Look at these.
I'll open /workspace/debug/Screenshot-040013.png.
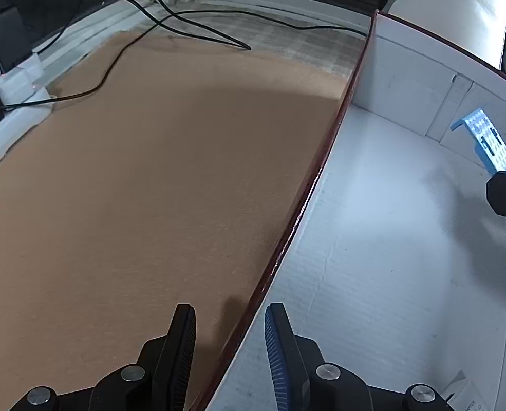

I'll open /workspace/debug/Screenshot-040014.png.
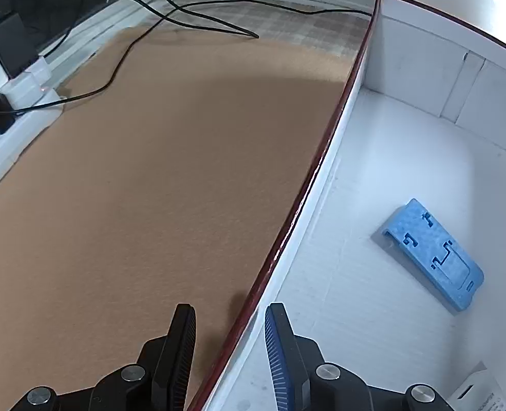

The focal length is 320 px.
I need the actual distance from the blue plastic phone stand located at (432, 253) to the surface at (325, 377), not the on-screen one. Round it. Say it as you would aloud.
fourteen centimetres

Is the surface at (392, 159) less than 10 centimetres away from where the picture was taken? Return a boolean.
false

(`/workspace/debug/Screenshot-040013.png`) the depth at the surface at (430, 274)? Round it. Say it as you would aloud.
nineteen centimetres

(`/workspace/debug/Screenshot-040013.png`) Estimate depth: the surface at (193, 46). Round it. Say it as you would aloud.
thirty-four centimetres

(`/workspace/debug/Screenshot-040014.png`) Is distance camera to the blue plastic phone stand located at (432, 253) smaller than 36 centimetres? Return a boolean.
true

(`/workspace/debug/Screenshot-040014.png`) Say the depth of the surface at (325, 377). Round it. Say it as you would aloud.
seven centimetres

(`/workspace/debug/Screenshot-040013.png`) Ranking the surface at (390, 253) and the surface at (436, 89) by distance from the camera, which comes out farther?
the surface at (436, 89)

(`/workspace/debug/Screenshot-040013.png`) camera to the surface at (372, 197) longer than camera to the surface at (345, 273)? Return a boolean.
true

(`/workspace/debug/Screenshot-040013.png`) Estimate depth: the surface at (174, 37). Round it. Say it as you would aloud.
thirty-six centimetres

